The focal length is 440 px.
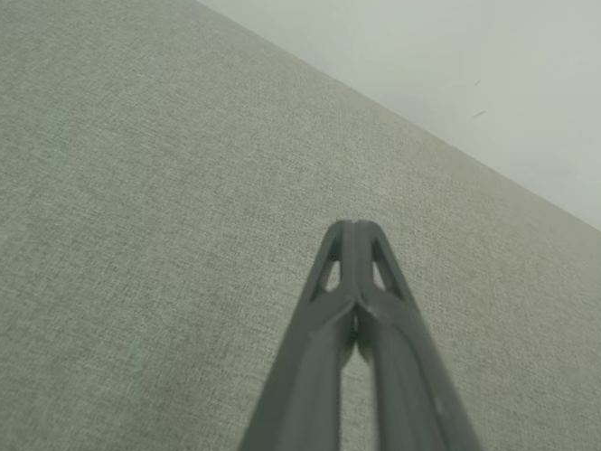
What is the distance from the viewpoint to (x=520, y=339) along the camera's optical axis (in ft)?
0.859

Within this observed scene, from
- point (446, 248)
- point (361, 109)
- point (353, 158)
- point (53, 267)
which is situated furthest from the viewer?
point (361, 109)

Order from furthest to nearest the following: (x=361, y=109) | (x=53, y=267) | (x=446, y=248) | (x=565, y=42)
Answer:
(x=565, y=42) → (x=361, y=109) → (x=446, y=248) → (x=53, y=267)

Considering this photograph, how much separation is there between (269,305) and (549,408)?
17.3cm

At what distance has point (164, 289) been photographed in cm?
18.8

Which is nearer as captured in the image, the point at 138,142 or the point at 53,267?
the point at 53,267

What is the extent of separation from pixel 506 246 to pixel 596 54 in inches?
16.26

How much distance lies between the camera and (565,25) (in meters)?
0.537

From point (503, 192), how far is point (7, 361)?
0.413 m

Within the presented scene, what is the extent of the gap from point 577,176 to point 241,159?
2.063 ft

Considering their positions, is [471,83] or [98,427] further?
[471,83]

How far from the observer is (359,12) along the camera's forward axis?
0.565 m

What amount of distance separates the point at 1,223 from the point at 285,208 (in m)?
0.129

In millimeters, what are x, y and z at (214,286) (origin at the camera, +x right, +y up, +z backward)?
(-38, -27, -198)

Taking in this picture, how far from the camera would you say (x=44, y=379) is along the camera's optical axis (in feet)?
0.493

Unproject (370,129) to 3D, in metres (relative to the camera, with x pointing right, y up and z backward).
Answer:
(0.061, 0.082, -0.369)

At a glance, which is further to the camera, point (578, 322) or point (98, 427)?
point (578, 322)

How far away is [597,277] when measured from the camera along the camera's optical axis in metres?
0.377

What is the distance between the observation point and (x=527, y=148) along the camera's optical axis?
0.647 metres

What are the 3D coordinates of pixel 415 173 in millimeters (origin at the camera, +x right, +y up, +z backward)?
(92, 42, -344)

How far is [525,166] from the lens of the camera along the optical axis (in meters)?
0.665

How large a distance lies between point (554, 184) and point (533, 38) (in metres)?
0.245

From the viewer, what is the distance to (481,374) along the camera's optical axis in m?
0.229
